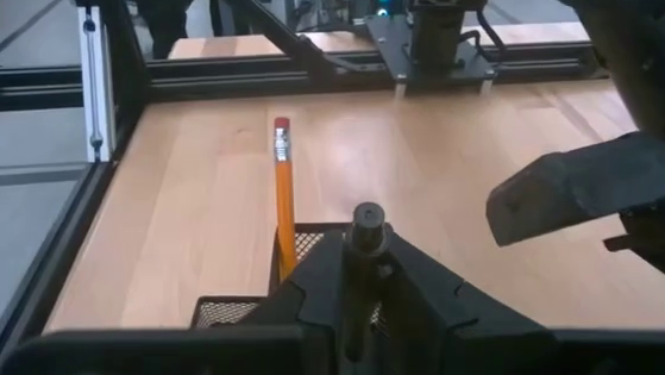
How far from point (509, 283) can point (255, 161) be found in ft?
0.790

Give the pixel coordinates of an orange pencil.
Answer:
[282, 201]

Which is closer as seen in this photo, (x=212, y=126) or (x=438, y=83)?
(x=212, y=126)

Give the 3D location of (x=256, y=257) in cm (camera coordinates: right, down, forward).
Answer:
(-5.7, 5.2, 28.5)

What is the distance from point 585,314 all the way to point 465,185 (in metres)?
0.135

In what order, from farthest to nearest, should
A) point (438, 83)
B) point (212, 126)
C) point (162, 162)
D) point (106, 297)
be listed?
1. point (438, 83)
2. point (212, 126)
3. point (162, 162)
4. point (106, 297)

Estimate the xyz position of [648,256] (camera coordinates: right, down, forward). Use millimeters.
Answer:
(116, 25, 140)

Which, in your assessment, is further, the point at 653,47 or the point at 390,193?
the point at 390,193

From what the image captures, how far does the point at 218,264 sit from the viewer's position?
11.03 inches

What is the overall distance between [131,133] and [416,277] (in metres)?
0.408

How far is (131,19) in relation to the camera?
402 mm

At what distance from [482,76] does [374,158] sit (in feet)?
0.645

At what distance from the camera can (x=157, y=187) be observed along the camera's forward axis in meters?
0.343

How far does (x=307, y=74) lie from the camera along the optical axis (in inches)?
17.83

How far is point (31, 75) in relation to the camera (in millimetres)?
457

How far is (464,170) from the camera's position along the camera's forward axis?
1.170ft

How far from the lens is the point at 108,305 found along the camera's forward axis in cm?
25.6

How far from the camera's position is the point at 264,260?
0.283 meters

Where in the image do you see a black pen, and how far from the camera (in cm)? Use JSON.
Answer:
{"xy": [365, 227], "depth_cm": 9.1}
